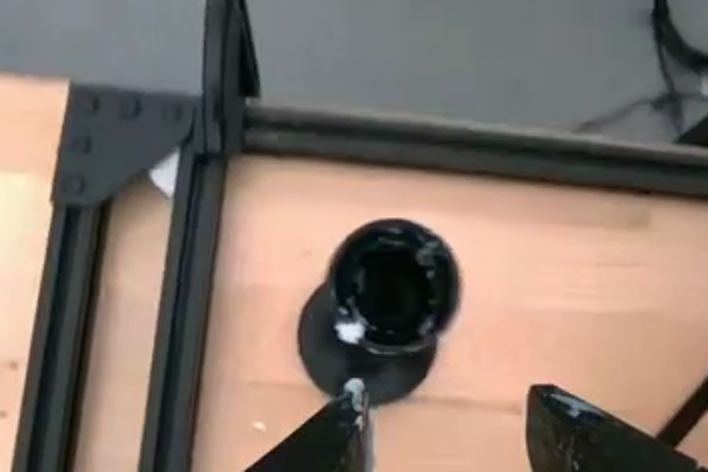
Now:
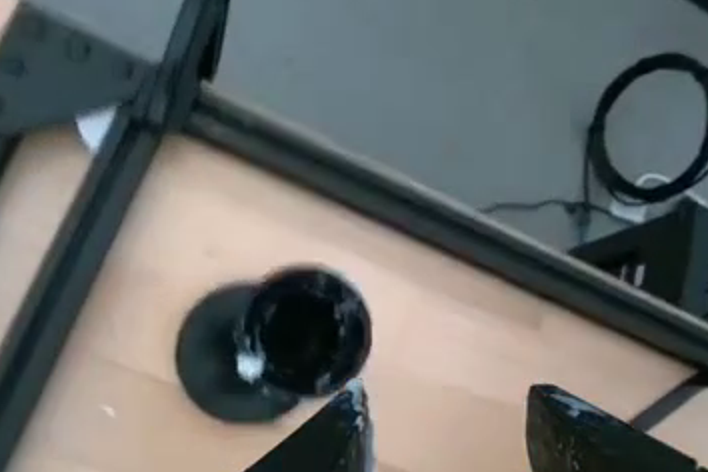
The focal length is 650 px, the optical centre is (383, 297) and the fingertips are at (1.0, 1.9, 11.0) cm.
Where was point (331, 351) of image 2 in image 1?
[428, 298]
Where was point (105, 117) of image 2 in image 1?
[171, 161]
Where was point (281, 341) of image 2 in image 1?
[380, 306]
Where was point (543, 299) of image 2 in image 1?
[646, 195]
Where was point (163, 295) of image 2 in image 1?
[272, 306]
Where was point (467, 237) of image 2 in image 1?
[549, 159]
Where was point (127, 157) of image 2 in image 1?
[202, 191]
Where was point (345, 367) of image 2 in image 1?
[443, 307]
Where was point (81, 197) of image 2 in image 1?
[173, 239]
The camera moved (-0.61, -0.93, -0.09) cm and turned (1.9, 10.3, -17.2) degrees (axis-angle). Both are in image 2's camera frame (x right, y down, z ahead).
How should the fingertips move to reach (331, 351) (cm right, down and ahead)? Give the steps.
Same point in image 1: (428, 298)
Lens distortion: small
With the camera's turn undone = (428, 298) rotated by (-1.9, -10.3, 17.2) degrees = (307, 315)
Disparity in y = 315 - 351 = -36 px
Pixels from centre = 315 - 297 = 18 px
Depth = (focal length * move down - pixels from centre * move ahead) / disparity = (650 * (-0.93) - 18 * (-0.09)) / (-36) = (-604.5 - (-1.62)) / (-36) = -602.88 / (-36) = 16.7 cm
Right of the camera = (x - centre x) * depth / focal length = (331 - 383) * 16.7 / 650 = -1.3 cm
Down from the camera = (y - centre y) * depth / focal length = (351 - 297) * 16.7 / 650 = 1.4 cm
Offset = (right, down, depth) - fingertips = (-1.3, 1.4, 16.7) - (1.0, 1.9, 11.0) = (-2.3, -0.5, 5.7) cm
Would the fingertips close on that exact spot? no
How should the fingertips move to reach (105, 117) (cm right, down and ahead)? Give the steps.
Same point in image 1: (171, 161)
Lens distortion: small
With the camera's turn undone = (171, 161) rotated by (-1.9, -10.3, 17.2) degrees = (88, 96)
Disparity in y = 96 - 117 = -21 px
Pixels from centre = 96 - 297 = -201 px
Depth = (focal length * move down - pixels from centre * move ahead) / disparity = (650 * (-0.93) - (-201) * (-0.09)) / (-21) = (-604.5 - 18.09) / (-21) = -622.59 / (-21) = 29.6 cm
Right of the camera ~ -12.8 cm
Down from the camera ~ -8.3 cm
Offset = (right, down, depth) - fingertips = (-12.8, -8.3, 29.6) - (1.0, 1.9, 11.0) = (-13.8, -10.2, 18.6) cm
Would the fingertips close on that exact spot? no
